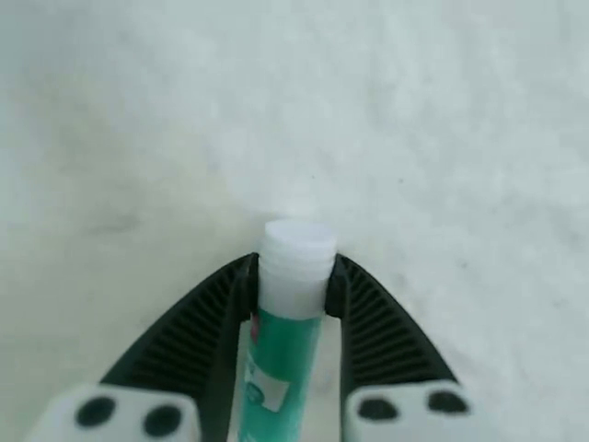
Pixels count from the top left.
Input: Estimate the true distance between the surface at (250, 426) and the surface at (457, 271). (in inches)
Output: 3.2 in
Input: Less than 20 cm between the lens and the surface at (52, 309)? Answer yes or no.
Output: yes
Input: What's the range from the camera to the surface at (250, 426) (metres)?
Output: 0.133 m
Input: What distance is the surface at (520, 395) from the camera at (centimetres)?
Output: 12.4 cm
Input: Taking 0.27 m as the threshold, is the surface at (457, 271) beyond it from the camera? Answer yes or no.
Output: no
